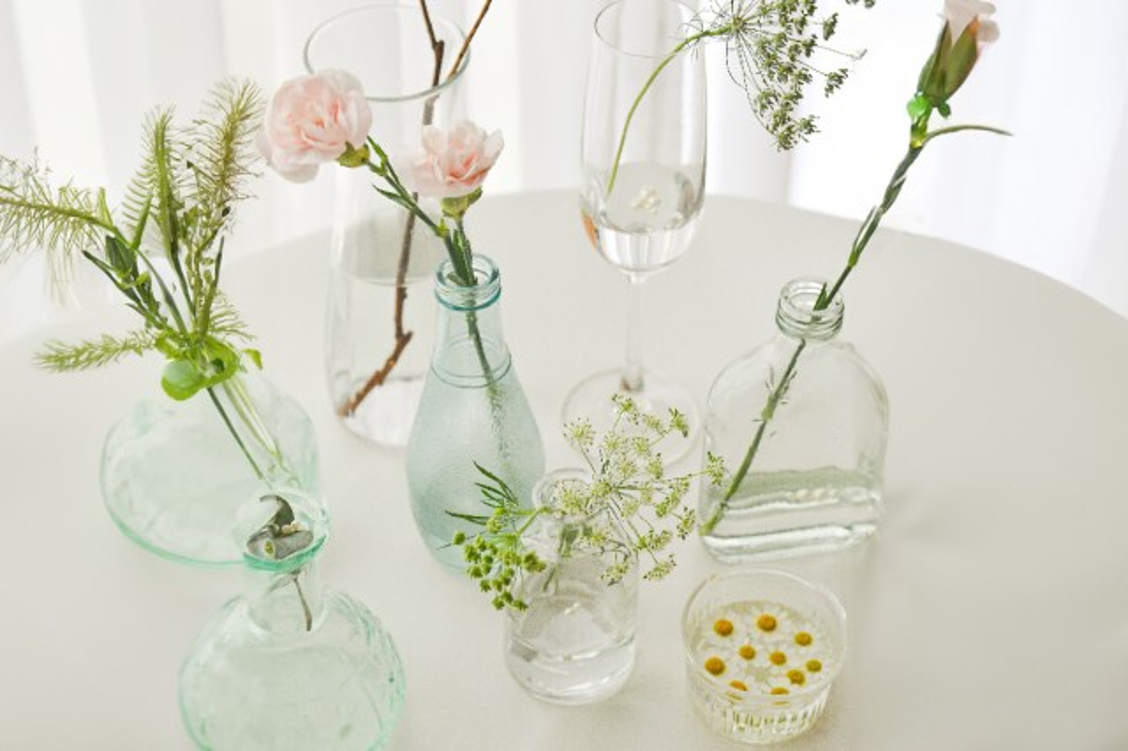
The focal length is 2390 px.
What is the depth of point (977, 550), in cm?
133.7
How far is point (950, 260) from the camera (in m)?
1.558
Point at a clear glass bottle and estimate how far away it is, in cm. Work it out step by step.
Position in the image: (467, 413)
Opposite edges: (457, 568), (478, 254)
Apparent size = √((478 - 457)² + (568 - 254)²) = 315 px
True size ≈ 16.7 cm
Distance = focal length × true size / apparent size = 2390 × 16.7 / 315 = 126.7 cm
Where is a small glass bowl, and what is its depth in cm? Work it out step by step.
Position in the image: (762, 653)
Opposite edges: (755, 743), (769, 570)
Apparent size = √((769 - 755)² + (743 - 570)²) = 174 px
True size ≈ 9.1 cm
Distance = focal length × true size / apparent size = 2390 × 9.1 / 174 = 125.0 cm
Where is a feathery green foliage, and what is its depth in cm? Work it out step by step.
Position in the image: (600, 508)
Opposite edges: (469, 568), (712, 455)
Apparent size = √((712 - 469)² + (568 - 455)²) = 268 px
True size ≈ 13.5 cm
Distance = focal length × true size / apparent size = 2390 × 13.5 / 268 = 120.4 cm
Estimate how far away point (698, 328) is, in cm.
151.0
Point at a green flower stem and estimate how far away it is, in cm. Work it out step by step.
Position in the image: (829, 293)
Opposite edges: (702, 533), (927, 113)
Apparent size = √((927 - 702)² + (533 - 113)²) = 476 px
True size ≈ 23.7 cm
Distance = focal length × true size / apparent size = 2390 × 23.7 / 476 = 119.0 cm
